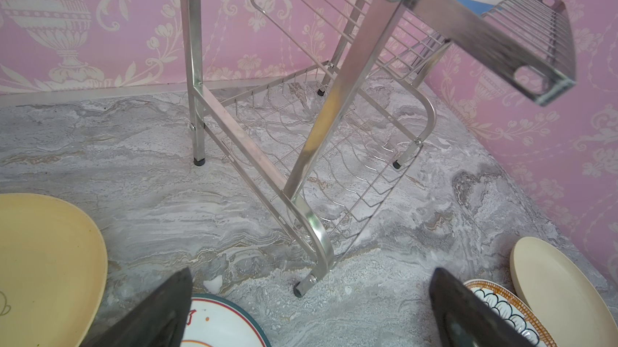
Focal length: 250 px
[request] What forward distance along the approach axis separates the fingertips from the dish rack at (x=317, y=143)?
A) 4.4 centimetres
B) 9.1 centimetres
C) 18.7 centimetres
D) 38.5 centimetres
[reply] B
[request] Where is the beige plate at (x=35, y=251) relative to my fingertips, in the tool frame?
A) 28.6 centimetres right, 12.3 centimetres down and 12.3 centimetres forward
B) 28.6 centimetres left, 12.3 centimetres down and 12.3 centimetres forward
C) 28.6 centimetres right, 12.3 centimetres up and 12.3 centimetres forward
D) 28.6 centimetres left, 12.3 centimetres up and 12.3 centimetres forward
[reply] B
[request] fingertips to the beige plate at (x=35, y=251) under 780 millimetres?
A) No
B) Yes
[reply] B
